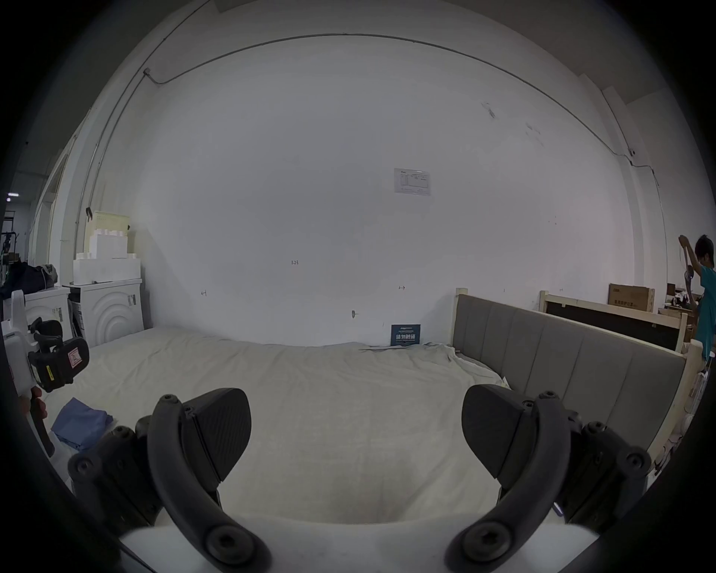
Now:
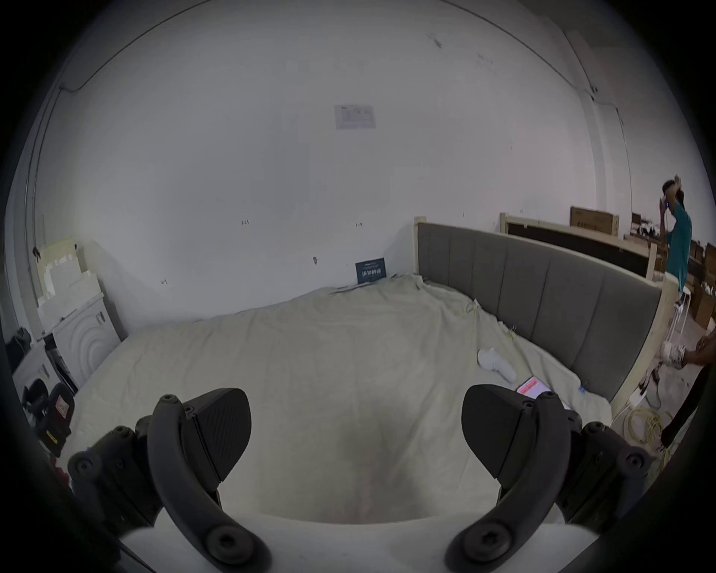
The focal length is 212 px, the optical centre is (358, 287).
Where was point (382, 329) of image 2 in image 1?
[406, 393]
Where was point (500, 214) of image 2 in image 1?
[540, 292]
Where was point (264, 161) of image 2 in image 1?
[324, 209]
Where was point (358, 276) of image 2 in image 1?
[391, 338]
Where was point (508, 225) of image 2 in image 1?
[547, 304]
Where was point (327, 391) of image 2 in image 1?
[337, 441]
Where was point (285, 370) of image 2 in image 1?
[300, 410]
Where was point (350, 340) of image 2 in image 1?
[372, 397]
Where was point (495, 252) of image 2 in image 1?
[530, 330]
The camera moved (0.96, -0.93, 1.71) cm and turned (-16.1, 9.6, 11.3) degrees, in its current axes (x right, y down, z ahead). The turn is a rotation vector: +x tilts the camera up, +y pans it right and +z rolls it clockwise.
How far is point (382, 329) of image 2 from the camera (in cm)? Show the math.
Same point in image 1: (406, 393)
Lens distortion: too large to triangulate
Estimated depth ~ 72.2 cm
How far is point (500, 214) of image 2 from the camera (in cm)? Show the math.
Same point in image 1: (540, 292)
Lens distortion: too large to triangulate
Estimated depth ~ 136.0 cm
